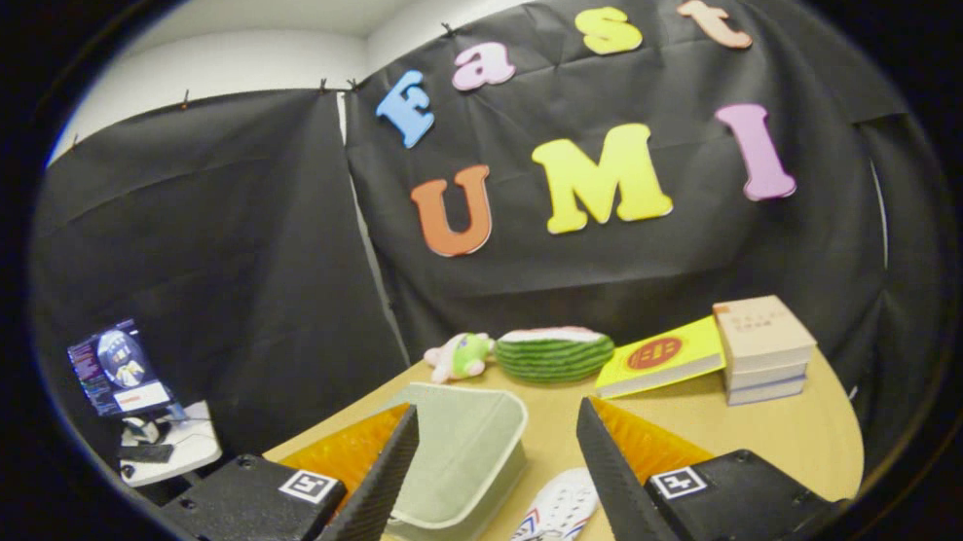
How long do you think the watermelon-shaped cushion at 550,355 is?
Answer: Measured along its longest side, the watermelon-shaped cushion at 550,355 is about 280 millimeters.
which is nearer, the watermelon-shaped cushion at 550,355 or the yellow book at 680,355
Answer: The watermelon-shaped cushion at 550,355 and the yellow book at 680,355 differ in depth, and the closer of them is the yellow book.
